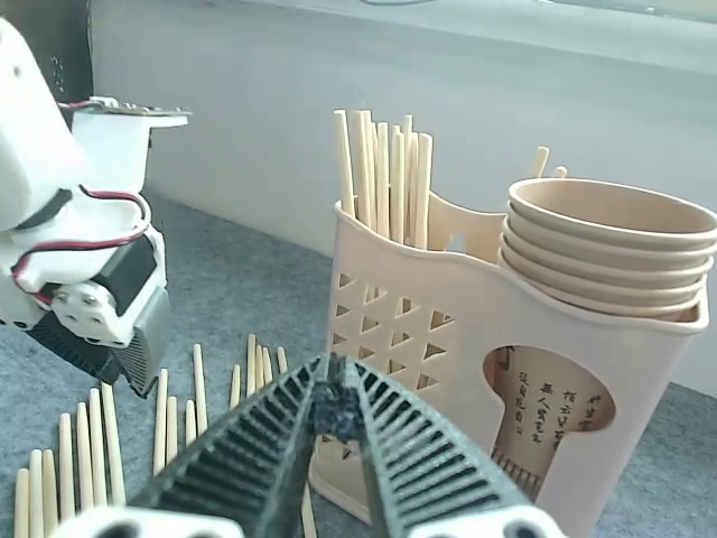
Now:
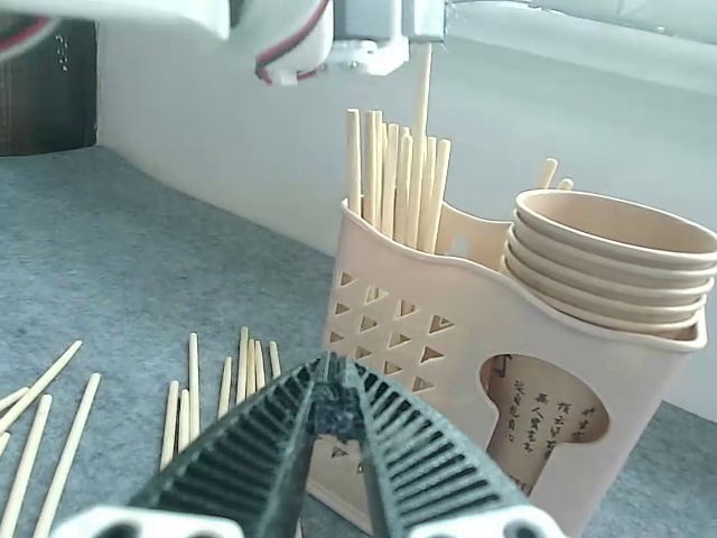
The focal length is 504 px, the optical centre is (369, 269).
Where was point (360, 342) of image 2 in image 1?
[362, 342]
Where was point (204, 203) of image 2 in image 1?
[206, 213]
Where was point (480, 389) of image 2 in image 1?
[484, 383]
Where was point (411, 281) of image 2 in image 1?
[409, 279]
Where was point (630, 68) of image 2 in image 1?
[622, 52]
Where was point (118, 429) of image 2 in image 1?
[130, 443]
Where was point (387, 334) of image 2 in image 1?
[388, 333]
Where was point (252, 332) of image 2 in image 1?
[259, 339]
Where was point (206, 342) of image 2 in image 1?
[214, 351]
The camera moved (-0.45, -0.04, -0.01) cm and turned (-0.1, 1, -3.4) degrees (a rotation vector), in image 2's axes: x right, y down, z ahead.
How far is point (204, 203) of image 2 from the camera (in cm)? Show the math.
In image 1: (206, 213)
Lens distortion: small
Corrected for the turn = (206, 213) rotated by (0.1, -1, 3.4) degrees = (200, 202)
Disparity in x = 200 − 204 = -4 px, too small to triangulate
Depth by eye ≈ 61.0 cm
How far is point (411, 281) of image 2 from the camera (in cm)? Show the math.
In image 1: (409, 279)
Lens distortion: small
Corrected for the turn = (409, 279) rotated by (0.1, -1, 3.4) degrees = (400, 280)
Disparity in x = 400 − 411 = -11 px
Pixels from centre = 400 − 369 = 31 px
Depth = (focal length × move right − pixels from centre × move ahead) / disparity = (504 × (-0.45) − 31 × (-0.01)) / (-11) = (-226.8 − (-0.31)) / (-11) = -226.49 / (-11) = 20.6 cm
